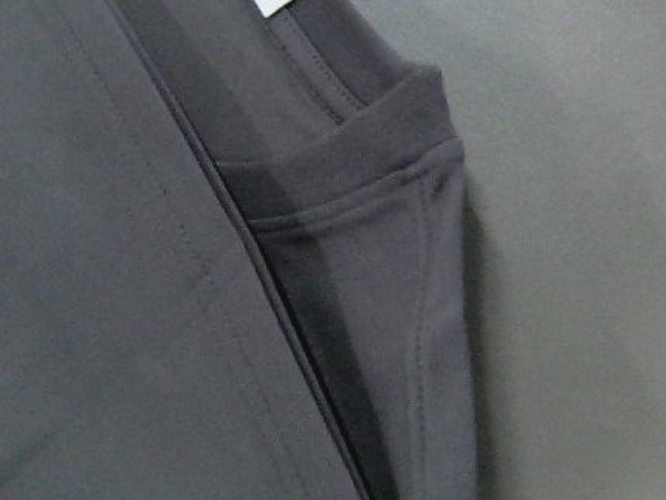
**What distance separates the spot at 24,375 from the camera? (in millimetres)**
232mm

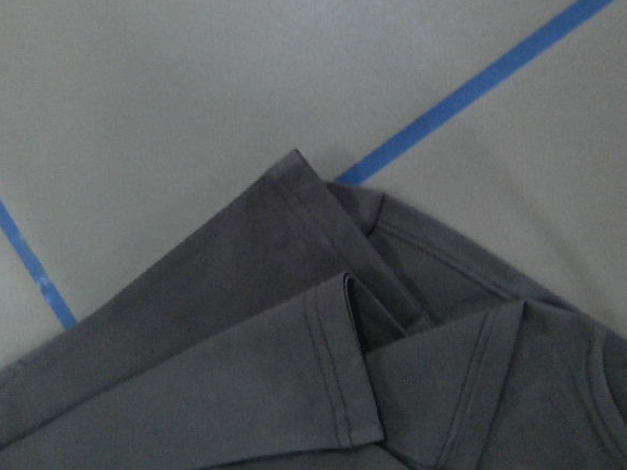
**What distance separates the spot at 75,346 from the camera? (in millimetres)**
289mm

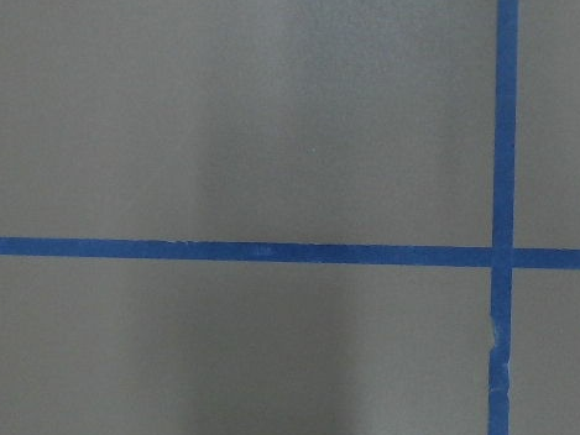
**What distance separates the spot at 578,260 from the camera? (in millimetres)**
281mm

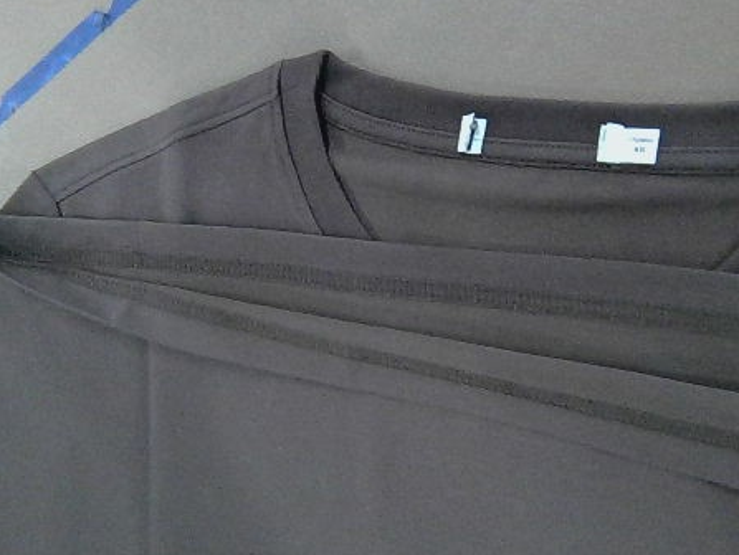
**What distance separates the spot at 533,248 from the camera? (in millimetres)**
278mm

